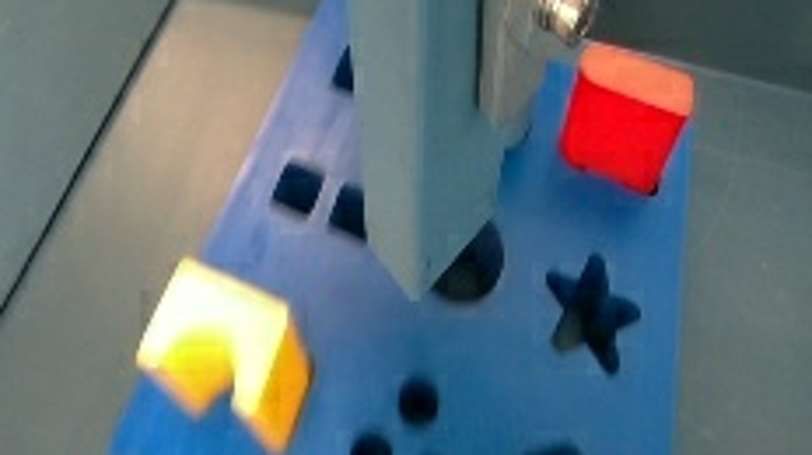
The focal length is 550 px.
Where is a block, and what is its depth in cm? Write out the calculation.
Position in the image: (628, 113)
Edge pixels: (573, 97), (677, 138)
Size in the image = sqrt((677 - 573)^2 + (138 - 97)^2) = 112 px
Physical size ≈ 5.1 cm
Distance from the camera = focal length * physical size / size in the image = 550 * 5.1 / 112 = 25.0 cm
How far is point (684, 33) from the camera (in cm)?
38.5
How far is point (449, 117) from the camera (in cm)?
13.8
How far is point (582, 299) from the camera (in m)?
0.288
